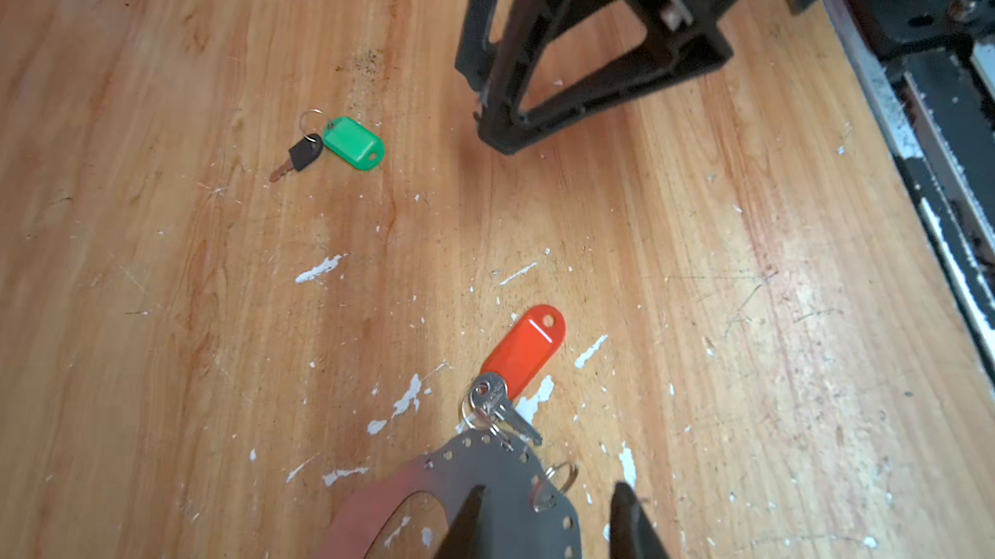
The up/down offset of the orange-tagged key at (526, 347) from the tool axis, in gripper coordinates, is 2.9 centimetres down.
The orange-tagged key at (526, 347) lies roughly 9.9 centimetres from the fingertips.
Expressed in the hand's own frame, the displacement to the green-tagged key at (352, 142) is 11.8 centimetres left, 3.9 centimetres up and 19.8 centimetres forward.
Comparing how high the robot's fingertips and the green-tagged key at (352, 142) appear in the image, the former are lower.
